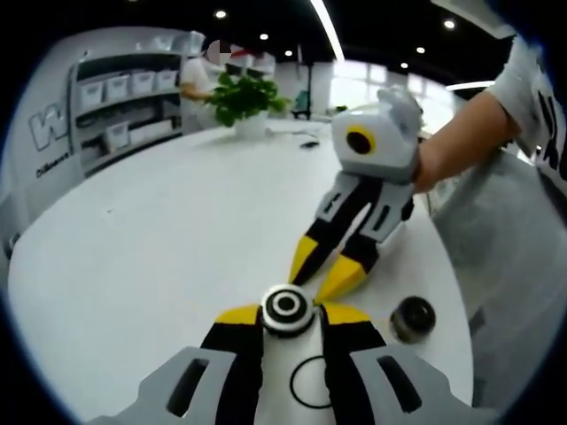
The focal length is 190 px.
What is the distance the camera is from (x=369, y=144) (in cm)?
13.5

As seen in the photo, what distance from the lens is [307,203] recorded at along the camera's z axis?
292mm

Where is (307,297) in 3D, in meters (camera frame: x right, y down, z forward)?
(0.015, 0.061, 0.134)

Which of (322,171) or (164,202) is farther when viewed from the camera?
(322,171)

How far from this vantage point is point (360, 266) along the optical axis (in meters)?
0.128

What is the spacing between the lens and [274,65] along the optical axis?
11.066ft

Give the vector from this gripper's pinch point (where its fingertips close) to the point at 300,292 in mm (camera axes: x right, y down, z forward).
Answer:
(6, 0, 22)

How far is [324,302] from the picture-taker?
0.134 m

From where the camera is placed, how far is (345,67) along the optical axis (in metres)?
3.375

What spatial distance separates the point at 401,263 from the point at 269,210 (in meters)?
0.191

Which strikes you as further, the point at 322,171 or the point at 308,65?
the point at 308,65

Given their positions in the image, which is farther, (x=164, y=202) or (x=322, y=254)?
(x=164, y=202)

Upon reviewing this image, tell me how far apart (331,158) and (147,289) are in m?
0.518

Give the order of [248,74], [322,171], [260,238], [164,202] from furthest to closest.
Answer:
[248,74]
[322,171]
[164,202]
[260,238]

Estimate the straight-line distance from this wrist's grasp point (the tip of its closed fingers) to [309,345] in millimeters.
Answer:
39

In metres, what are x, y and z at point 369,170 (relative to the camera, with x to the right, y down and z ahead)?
(0.075, -0.043, 0.158)

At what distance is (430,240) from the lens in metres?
0.221

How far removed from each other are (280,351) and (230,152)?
56.8cm

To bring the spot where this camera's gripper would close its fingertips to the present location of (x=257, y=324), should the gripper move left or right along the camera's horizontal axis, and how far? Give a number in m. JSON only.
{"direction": "left", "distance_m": 0.020}

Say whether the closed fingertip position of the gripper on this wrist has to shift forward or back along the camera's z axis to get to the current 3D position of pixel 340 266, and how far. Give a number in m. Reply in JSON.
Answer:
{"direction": "forward", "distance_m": 0.022}

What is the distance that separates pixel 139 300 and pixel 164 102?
2.826 metres

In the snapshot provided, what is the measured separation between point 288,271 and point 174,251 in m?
0.134

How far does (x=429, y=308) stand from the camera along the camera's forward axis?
11.0 cm

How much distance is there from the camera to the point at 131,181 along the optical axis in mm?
383

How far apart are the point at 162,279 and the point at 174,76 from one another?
2409mm

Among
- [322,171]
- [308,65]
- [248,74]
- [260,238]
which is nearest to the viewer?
[260,238]

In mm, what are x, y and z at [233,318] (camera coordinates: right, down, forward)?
(-30, 56, 90)
